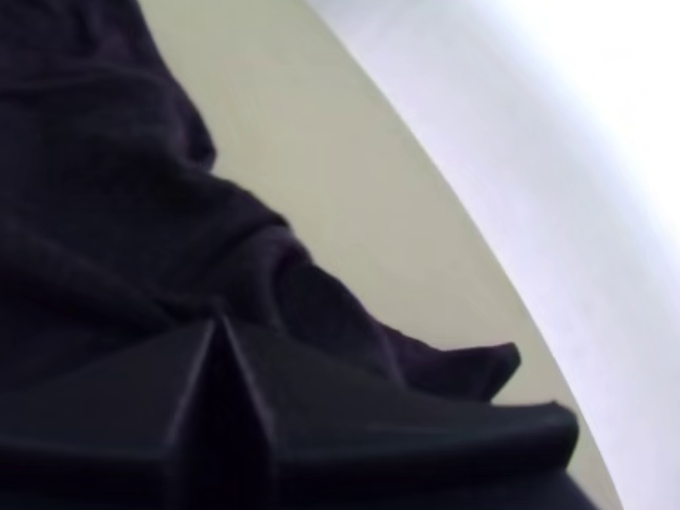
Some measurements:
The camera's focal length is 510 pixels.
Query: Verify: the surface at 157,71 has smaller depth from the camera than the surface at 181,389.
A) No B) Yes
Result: A) No
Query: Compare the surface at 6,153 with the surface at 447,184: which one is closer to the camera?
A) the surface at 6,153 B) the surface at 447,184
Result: A) the surface at 6,153
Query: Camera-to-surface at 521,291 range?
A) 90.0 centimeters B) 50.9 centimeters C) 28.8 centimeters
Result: B) 50.9 centimeters
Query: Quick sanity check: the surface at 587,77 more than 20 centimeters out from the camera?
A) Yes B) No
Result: A) Yes
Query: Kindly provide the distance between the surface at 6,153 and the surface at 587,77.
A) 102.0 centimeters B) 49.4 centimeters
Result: B) 49.4 centimeters
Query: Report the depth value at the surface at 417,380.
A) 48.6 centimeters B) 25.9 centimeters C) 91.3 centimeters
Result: B) 25.9 centimeters
